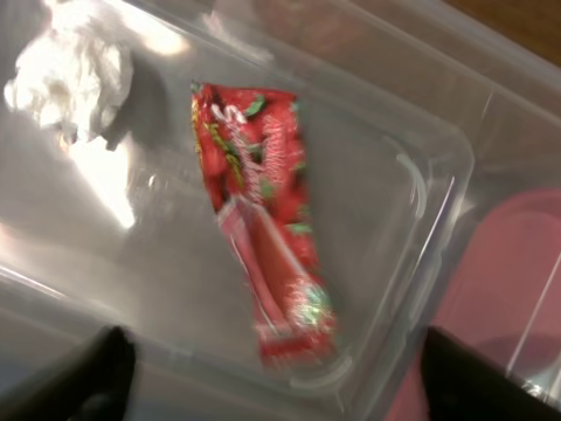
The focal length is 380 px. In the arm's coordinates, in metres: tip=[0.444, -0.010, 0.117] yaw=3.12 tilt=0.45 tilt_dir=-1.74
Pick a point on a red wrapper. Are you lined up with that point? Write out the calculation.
Red wrapper: pixel (244, 117)
Going straight down, the gripper lands at: (262, 275)
Offset right in the picture ~ -0.011 m
Offset up in the picture ~ 0.082 m
Picture right, in the arm's axes = (cos(yaw), sin(yaw)) = (cos(3.12), sin(3.12)) = (-1.000, 0.022)
Picture up, in the arm's axes = (-sin(yaw), cos(yaw)) = (-0.022, -1.000)
Move = offset right * picture right + offset up * picture up = -0.011 * (-1.000, 0.022) + 0.082 * (-0.022, -1.000) = (0.009, -0.082) m
Target = tip + move = (0.444, -0.010) + (0.009, -0.082) = (0.453, -0.092) m
Distance to move = sqrt(0.009**2 + (-0.082)**2) = 0.082 m
Lined up (within 0.02 m)? 0.082 >= 0.02, so no
